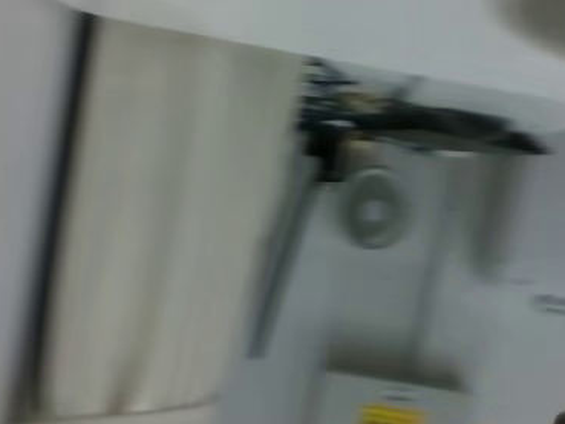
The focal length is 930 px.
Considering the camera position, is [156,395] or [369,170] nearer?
[156,395]

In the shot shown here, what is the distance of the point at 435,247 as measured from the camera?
317.0cm

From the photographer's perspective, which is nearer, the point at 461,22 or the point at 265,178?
the point at 461,22

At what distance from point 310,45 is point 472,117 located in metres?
1.031

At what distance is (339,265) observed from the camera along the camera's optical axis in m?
3.177

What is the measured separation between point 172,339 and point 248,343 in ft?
3.734

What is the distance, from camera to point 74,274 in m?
0.793

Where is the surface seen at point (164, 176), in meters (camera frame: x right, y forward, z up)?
(-0.099, 0.785, 0.030)

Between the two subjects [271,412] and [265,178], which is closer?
[265,178]

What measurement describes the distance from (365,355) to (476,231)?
0.568m

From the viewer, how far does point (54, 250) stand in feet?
2.700

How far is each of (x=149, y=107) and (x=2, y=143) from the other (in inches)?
6.92

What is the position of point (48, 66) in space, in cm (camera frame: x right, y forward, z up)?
(-17.4, 69.8, 10.8)

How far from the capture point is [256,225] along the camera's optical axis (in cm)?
86.5

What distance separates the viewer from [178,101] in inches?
30.89

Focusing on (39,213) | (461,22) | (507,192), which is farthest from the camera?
(507,192)

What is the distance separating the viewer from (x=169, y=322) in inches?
31.24

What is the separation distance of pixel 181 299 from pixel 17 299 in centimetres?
13.4

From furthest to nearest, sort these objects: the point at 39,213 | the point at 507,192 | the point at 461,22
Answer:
the point at 507,192 → the point at 39,213 → the point at 461,22

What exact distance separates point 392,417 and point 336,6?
270.5cm

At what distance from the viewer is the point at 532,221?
9.659 ft

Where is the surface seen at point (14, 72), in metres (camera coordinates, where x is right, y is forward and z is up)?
(-0.178, 0.628, 0.093)

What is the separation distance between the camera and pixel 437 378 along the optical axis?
3.143 metres
